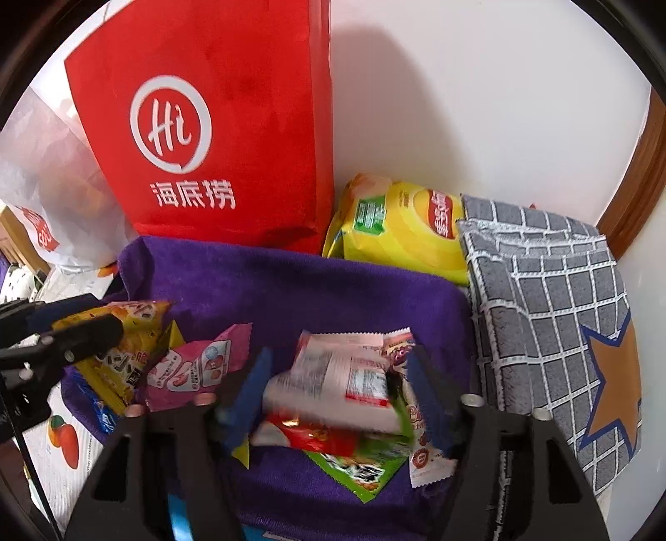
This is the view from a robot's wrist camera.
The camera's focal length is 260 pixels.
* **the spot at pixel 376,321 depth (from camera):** 20.5cm
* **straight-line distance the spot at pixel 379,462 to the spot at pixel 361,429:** 3.0cm
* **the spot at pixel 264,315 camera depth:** 21.3cm
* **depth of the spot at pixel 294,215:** 19.0cm
